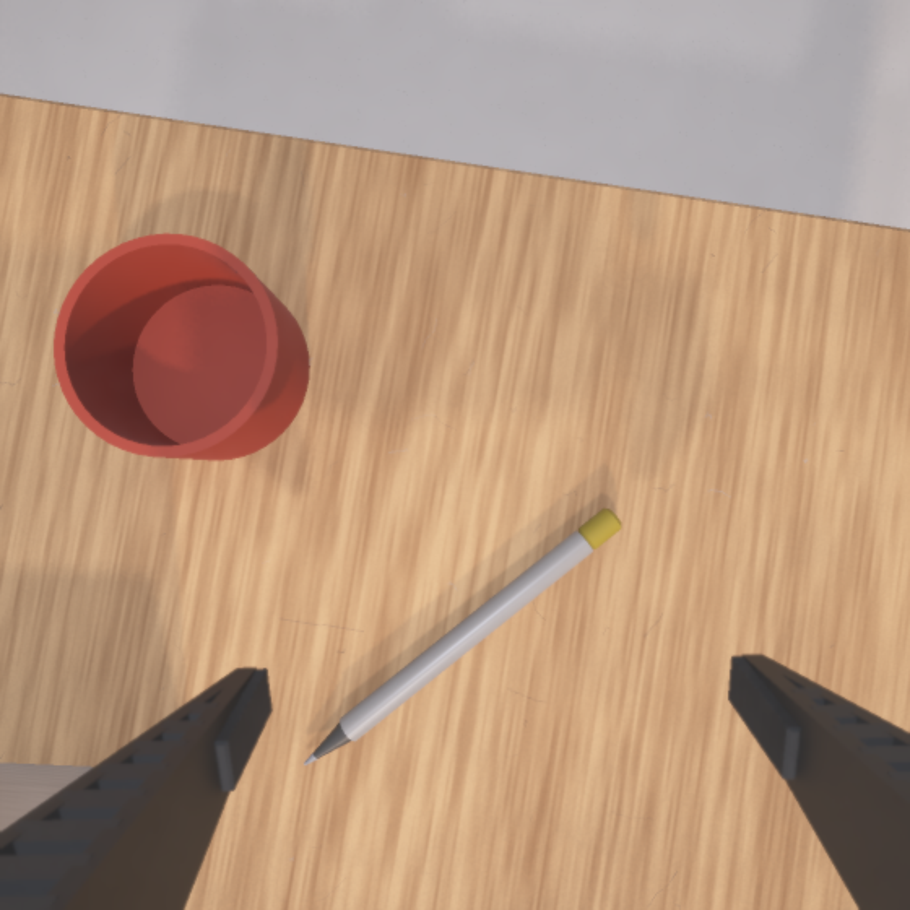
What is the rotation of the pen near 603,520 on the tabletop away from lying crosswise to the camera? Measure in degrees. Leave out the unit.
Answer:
38
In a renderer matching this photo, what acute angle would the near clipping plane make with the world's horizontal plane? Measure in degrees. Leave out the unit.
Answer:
3
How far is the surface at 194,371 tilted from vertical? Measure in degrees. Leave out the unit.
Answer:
90
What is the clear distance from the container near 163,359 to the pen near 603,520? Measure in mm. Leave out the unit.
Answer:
74
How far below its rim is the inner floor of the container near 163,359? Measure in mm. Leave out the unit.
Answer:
29
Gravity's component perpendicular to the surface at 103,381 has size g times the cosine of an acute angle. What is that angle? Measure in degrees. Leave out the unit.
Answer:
89
